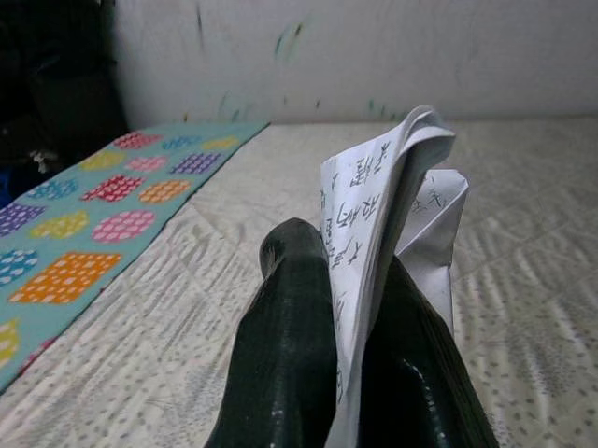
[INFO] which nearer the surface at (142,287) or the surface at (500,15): The surface at (142,287)
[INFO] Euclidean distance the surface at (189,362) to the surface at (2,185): 53.3 inches
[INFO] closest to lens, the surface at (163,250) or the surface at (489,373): The surface at (489,373)
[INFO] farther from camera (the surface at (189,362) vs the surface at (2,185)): The surface at (2,185)
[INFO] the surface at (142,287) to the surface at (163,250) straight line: 4.1 inches
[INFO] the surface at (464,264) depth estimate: 22.7 inches
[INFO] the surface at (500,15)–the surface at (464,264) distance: 34.5 inches
